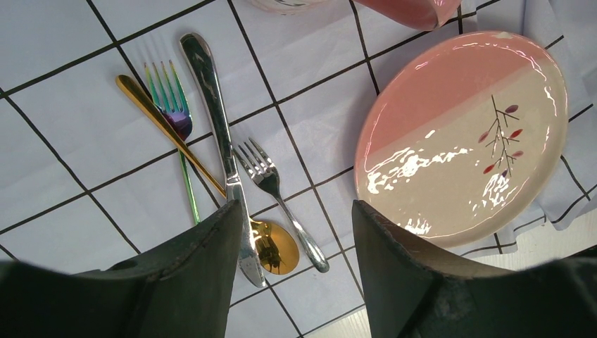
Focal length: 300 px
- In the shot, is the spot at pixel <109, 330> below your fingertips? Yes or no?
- Yes.
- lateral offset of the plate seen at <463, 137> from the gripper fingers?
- Something like 6.0 inches to the right.
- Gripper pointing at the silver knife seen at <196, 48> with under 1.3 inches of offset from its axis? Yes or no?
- no
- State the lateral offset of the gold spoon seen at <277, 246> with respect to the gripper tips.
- Probably 0.8 inches to the left.
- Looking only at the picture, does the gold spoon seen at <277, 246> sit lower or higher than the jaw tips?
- The gold spoon seen at <277, 246> is lower in the picture.
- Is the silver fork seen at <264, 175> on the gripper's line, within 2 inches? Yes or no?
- no
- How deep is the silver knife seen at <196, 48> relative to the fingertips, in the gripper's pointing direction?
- Around 4.7 inches to go.
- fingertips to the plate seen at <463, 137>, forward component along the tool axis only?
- 4.7 inches ahead.
